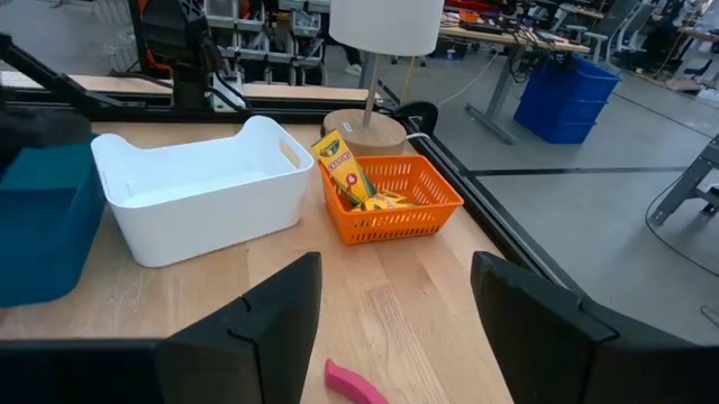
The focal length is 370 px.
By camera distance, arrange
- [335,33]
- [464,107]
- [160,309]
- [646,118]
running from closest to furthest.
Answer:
[160,309] < [335,33] < [464,107] < [646,118]

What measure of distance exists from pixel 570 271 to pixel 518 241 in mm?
1604

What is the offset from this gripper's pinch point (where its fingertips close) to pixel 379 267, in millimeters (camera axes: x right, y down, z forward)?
(8, 52, 289)

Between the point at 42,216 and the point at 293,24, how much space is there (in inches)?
75.77

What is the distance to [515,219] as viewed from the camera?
6.807ft

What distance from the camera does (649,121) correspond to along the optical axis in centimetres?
395.6

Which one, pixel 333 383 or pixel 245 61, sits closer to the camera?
pixel 333 383

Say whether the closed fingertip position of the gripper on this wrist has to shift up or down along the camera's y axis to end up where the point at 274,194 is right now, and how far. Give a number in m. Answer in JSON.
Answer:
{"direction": "up", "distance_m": 0.027}

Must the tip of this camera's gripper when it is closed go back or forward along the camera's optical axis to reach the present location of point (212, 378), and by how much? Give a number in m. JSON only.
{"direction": "back", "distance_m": 0.063}

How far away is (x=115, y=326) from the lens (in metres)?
0.294

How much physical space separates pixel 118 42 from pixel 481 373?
117.44 inches

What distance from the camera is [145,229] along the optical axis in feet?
1.017

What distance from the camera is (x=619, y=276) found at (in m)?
1.816

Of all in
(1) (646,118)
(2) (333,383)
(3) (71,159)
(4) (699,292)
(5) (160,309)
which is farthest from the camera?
(1) (646,118)

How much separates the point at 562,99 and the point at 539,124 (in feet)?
0.900

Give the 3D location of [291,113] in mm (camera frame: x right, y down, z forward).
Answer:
(-121, -154, 627)

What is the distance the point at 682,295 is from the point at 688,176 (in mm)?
782

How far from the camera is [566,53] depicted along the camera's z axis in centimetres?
272.2

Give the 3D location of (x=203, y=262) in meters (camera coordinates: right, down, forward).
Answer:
(-0.158, 0.059, 0.363)

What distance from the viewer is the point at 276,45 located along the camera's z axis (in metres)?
2.140

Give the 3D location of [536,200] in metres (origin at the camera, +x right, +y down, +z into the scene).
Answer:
(1.098, -0.016, 2.276)

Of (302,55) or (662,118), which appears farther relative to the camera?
(662,118)

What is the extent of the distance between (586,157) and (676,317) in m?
1.632

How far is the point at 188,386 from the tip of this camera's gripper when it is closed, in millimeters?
75

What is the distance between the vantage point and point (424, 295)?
1.240 feet

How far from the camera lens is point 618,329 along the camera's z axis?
6.2 cm

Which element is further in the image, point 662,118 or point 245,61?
point 662,118
